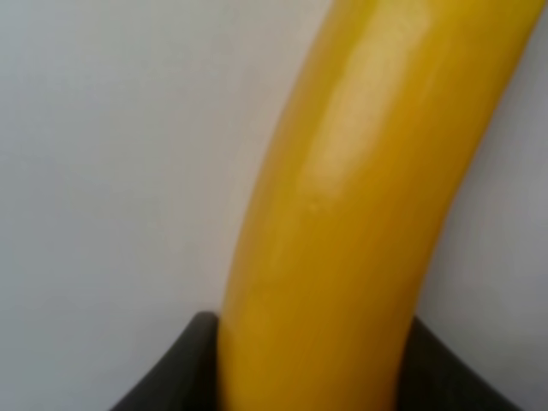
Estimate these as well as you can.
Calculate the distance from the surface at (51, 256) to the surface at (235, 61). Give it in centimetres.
6 centimetres

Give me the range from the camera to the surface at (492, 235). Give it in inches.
6 inches

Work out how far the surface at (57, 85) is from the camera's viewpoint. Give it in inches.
5 inches

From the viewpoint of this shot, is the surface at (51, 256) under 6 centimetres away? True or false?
False

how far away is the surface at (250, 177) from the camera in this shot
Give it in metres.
0.13 metres

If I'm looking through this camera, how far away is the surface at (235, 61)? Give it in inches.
5 inches

